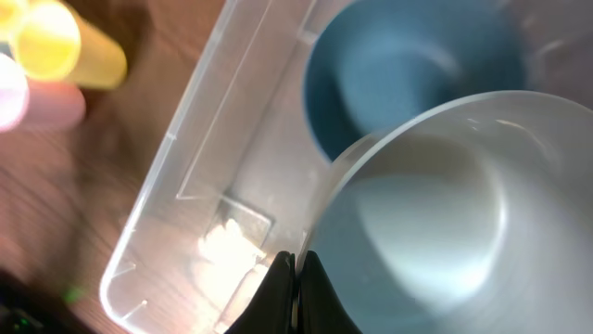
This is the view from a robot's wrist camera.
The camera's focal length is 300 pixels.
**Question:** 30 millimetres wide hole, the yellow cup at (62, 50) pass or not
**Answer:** no

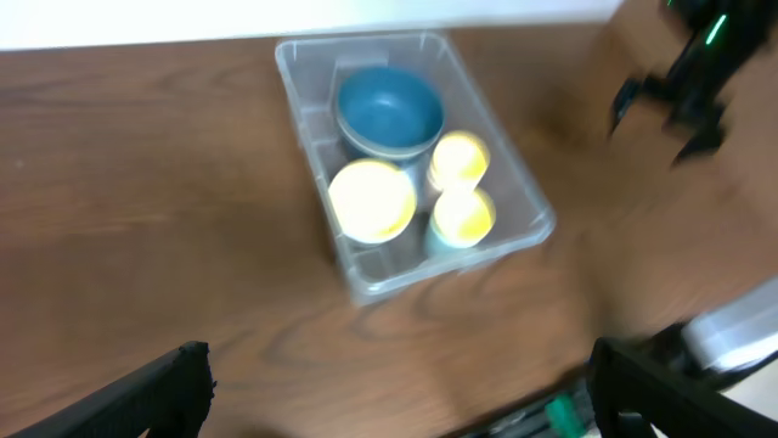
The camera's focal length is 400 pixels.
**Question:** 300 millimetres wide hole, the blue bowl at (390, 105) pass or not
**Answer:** yes

